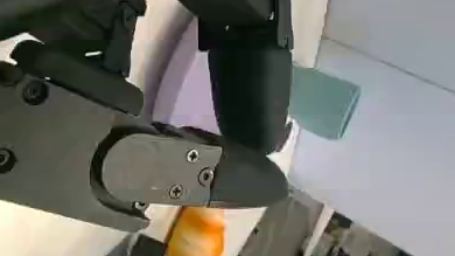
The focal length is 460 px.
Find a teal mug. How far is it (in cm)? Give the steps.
Pixel: (326, 104)
Edges: (308, 131), (329, 75)
Size in pixels = √((329 - 308)² + (131 - 75)²) = 60 px
Real size ≈ 7.9 cm
Distance = focal length × real size / size in pixels = 460 × 7.9 / 60 = 60.6 cm
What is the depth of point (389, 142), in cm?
72.9
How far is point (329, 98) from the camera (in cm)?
57.4
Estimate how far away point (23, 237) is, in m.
0.268
